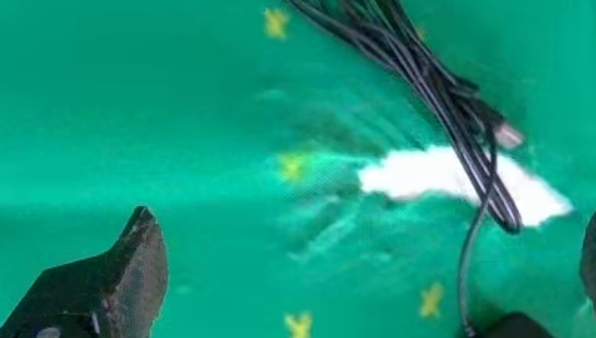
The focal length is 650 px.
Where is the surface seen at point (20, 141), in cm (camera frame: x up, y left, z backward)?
(1.2, 12.2, -29.0)

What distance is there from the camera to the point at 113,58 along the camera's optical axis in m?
0.299

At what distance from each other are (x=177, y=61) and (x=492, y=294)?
0.186m

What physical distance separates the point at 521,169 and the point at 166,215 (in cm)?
17.2

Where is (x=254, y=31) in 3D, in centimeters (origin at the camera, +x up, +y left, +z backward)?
(6.4, 2.0, -30.7)

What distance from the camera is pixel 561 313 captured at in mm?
310

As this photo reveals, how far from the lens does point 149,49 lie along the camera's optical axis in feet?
0.987

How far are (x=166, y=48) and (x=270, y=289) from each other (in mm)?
121

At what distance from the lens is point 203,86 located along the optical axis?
302 millimetres

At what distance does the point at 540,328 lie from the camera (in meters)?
0.300

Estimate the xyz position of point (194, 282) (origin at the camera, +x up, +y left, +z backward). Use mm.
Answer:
(-51, 46, -293)

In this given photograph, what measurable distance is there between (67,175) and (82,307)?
196 mm

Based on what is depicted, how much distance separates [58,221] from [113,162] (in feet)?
0.115

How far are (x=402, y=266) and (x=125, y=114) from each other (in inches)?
5.74

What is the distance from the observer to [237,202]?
0.299m

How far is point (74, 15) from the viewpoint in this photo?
0.299 m

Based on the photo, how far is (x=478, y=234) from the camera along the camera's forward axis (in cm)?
30.9

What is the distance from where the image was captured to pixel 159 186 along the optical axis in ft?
0.969
